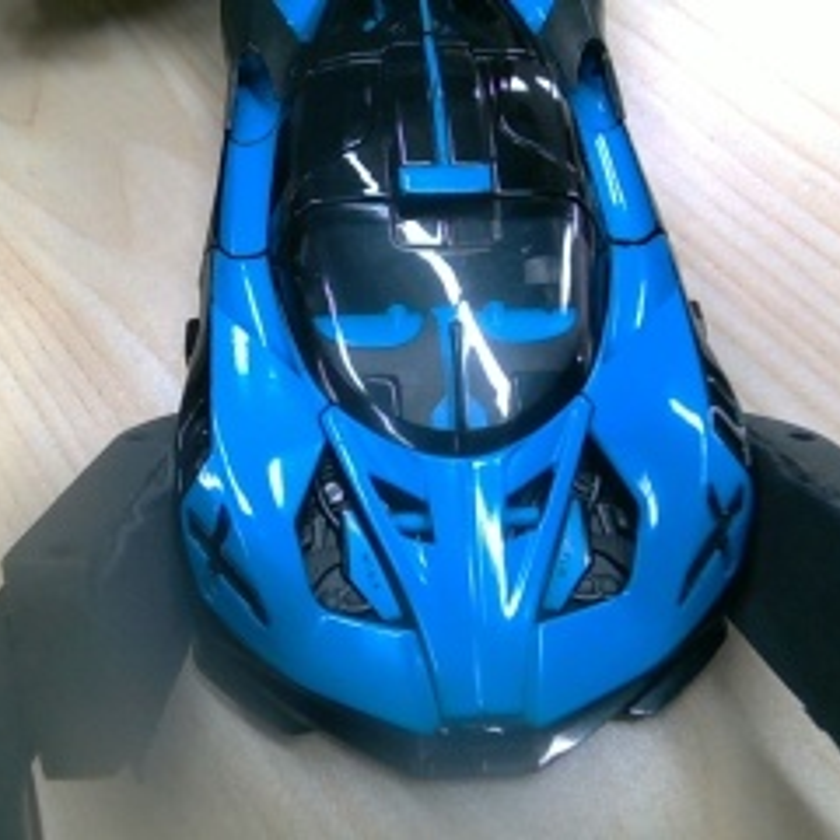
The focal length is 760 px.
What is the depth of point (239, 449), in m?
0.078
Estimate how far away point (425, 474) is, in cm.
7.6
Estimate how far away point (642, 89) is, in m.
0.157
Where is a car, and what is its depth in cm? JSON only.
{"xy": [467, 491], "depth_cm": 7.6}
